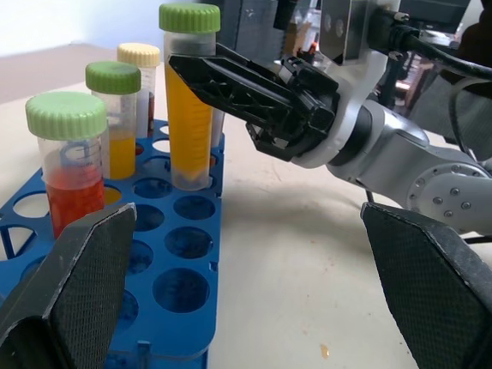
Q1. To grasp the green cap at pixel (x=58, y=115), what opening width is needed?
A1. 1.4 inches

